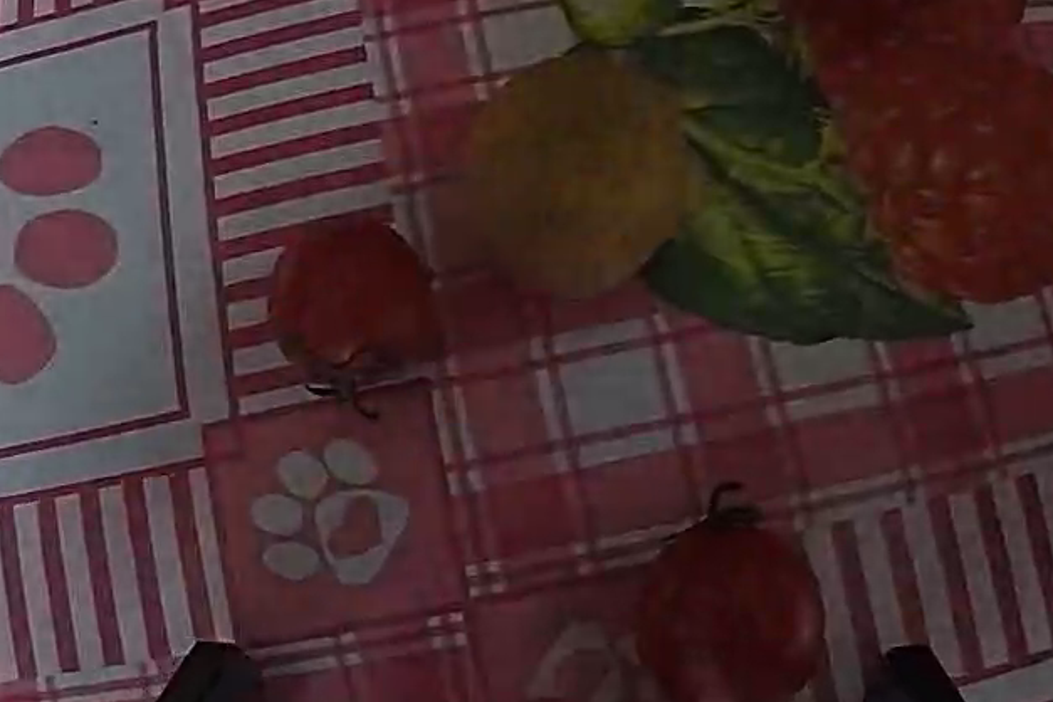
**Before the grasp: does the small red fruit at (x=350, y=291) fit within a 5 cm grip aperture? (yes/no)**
yes

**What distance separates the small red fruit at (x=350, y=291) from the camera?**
I'd estimate 0.116 m.

